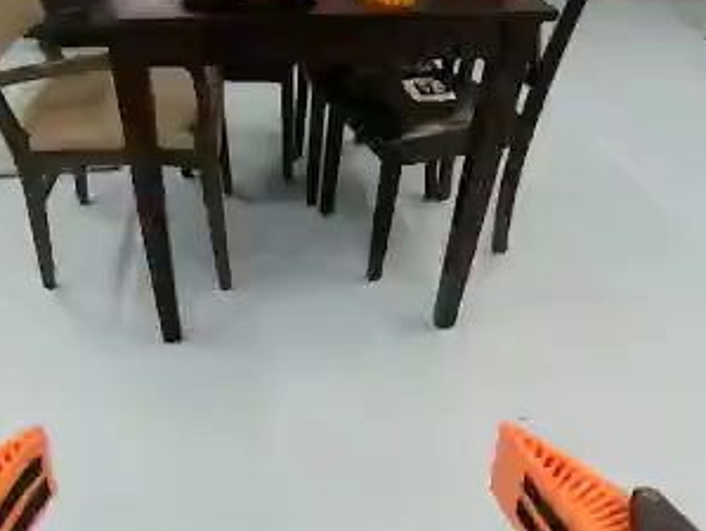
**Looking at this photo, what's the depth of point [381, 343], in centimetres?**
It's 142.8 centimetres away.

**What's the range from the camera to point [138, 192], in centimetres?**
Around 113.6 centimetres.

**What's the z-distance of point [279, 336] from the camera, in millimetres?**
It's 1407 millimetres away.

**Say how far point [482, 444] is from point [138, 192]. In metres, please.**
I'd say 0.897 metres.

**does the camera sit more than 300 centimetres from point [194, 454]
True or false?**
False

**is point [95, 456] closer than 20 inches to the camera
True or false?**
False

